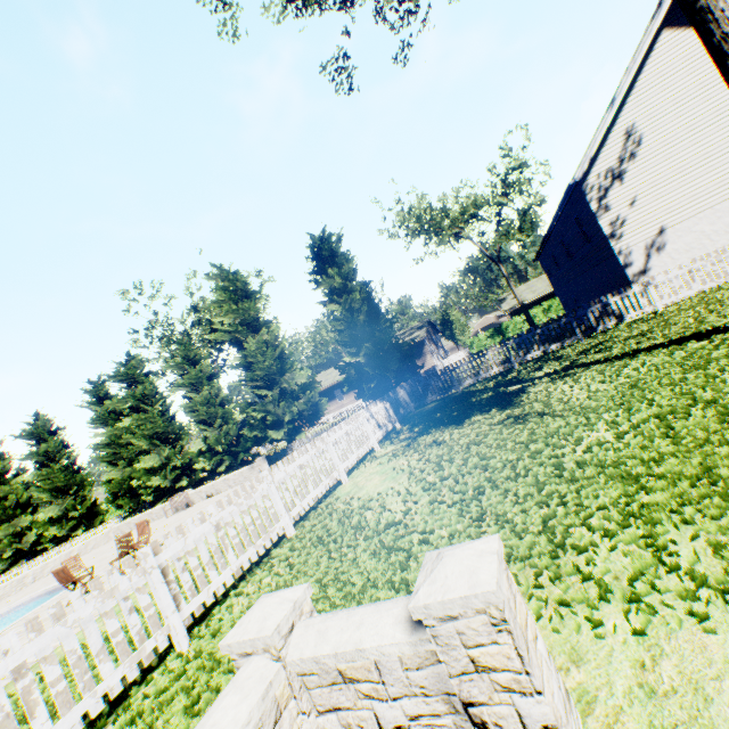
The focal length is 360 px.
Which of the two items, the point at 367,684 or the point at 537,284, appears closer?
the point at 367,684

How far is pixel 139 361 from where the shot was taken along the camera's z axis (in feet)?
89.6

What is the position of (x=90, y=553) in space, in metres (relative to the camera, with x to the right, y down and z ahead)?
(-18.04, 12.41, 24.00)

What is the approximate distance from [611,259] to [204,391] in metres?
24.5

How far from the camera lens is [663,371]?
648 centimetres

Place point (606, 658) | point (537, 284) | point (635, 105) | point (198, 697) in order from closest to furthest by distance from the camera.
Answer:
point (606, 658) → point (198, 697) → point (635, 105) → point (537, 284)

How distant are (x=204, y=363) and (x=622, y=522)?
25.8 metres

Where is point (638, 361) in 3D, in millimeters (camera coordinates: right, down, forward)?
(5839, -61, 7770)

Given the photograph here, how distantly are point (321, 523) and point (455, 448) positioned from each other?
3216mm

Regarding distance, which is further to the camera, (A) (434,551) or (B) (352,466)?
(B) (352,466)

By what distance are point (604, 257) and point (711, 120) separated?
5432 millimetres

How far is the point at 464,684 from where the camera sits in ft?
5.72

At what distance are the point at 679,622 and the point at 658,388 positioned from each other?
455cm

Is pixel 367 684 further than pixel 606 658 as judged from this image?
No

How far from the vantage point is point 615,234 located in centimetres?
1460

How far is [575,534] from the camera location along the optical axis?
10.8ft

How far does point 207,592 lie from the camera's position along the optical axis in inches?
211

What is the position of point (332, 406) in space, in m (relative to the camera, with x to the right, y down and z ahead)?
(-4.11, 5.27, 46.19)

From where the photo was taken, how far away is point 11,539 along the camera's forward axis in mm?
32875

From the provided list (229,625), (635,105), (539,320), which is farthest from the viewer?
(539,320)

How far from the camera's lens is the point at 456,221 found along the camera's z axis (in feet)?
122

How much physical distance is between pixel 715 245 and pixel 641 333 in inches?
275

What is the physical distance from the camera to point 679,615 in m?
2.22
